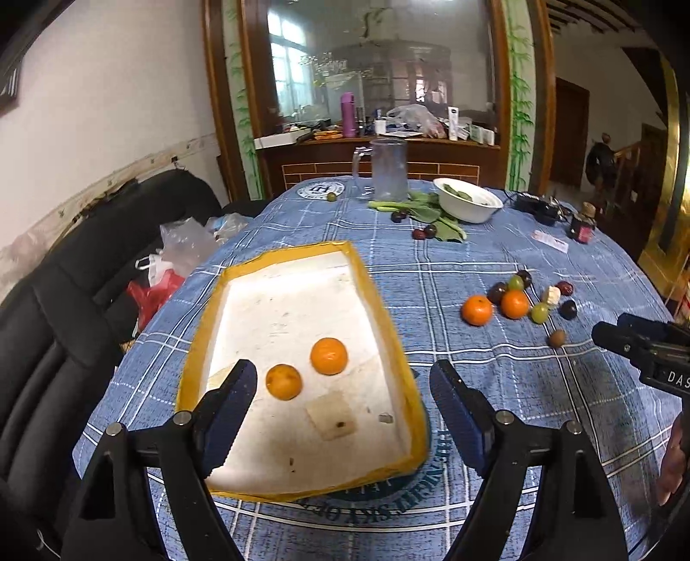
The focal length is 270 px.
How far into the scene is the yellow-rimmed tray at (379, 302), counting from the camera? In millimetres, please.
249 millimetres, roughly.

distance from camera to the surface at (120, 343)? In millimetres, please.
About 634 millimetres from the camera.

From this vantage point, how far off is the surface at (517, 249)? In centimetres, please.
The depth is 38.7 centimetres.

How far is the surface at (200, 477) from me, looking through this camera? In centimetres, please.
The camera is 4.8 centimetres from the surface at (200, 477).

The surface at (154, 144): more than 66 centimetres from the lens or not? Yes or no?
Yes

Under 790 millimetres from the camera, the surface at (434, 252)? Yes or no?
Yes

